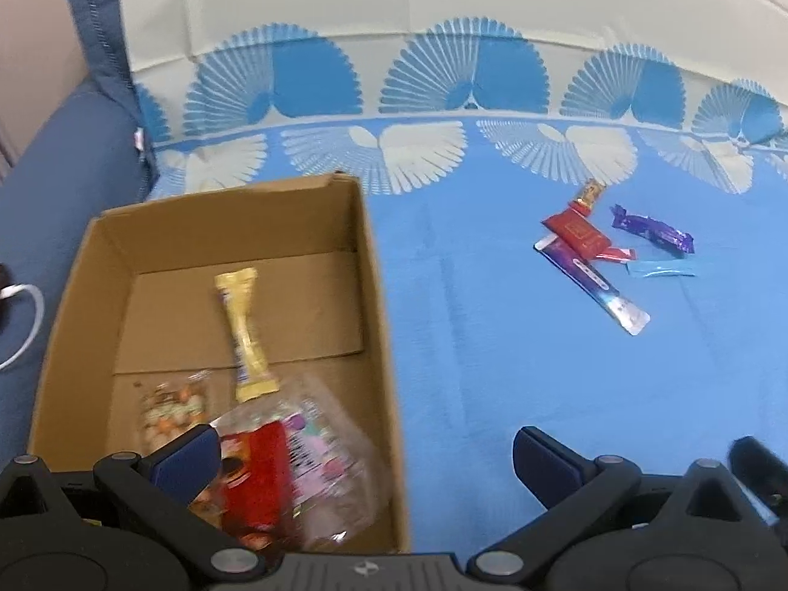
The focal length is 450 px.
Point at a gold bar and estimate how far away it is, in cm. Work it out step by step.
Pixel: (243, 333)
Edge pixels: (234, 271), (258, 398)
Apparent size = sqrt((258 - 234)^2 + (398 - 271)^2) = 129 px
Physical size ≈ 11.9 cm
Depth = focal length * physical size / apparent size = 450 * 11.9 / 129 = 41.5 cm
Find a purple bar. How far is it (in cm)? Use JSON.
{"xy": [651, 228], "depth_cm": 49.4}
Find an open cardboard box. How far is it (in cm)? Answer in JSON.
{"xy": [376, 303], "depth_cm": 33.7}
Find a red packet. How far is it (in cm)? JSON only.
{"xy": [576, 232], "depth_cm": 51.1}
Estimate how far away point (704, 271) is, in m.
0.474
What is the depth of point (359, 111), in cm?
62.1
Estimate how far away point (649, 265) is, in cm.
48.4
